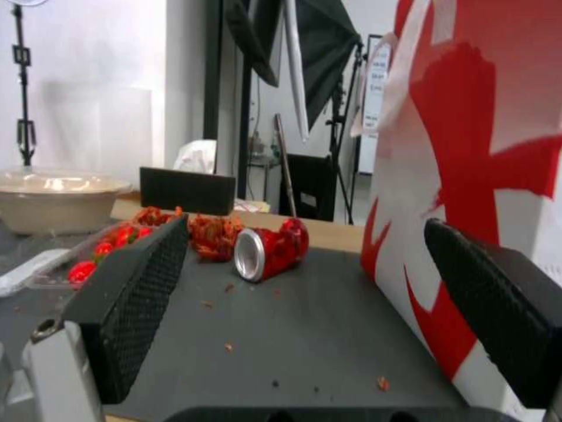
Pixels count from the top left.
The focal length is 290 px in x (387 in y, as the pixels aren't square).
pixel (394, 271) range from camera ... 345mm
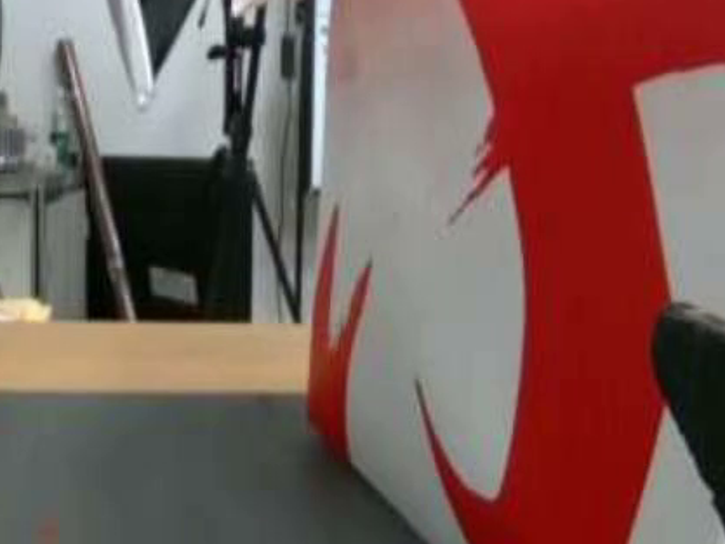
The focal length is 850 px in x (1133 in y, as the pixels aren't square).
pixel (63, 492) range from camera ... 373mm
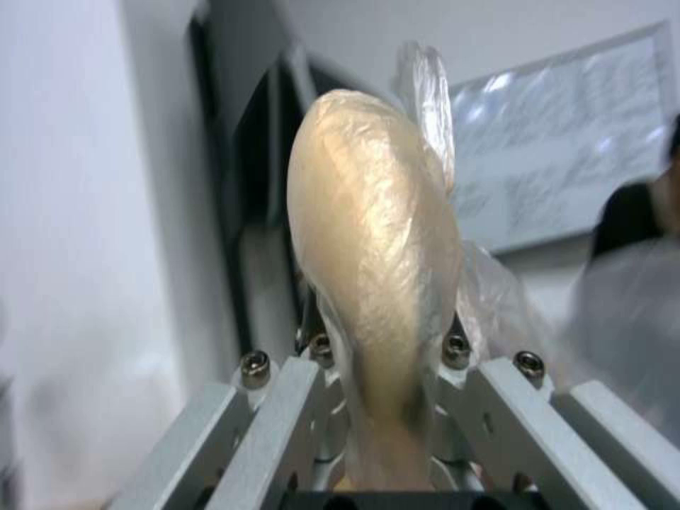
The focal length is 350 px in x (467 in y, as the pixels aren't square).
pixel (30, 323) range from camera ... 744mm
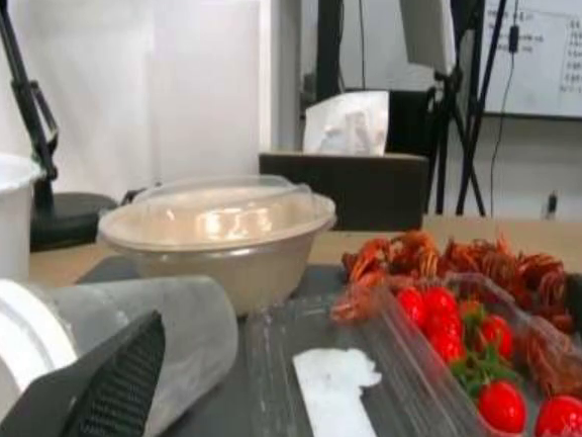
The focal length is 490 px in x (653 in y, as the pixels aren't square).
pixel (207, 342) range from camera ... 294mm
